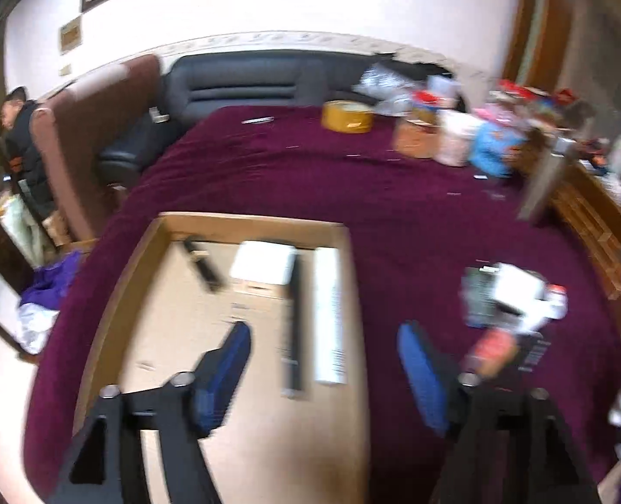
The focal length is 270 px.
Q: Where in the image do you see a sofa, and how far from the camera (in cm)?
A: (x=244, y=86), 120.6 cm
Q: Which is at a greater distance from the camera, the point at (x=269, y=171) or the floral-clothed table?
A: No floral-clothed table in view, so I can't say.
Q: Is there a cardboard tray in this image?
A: yes
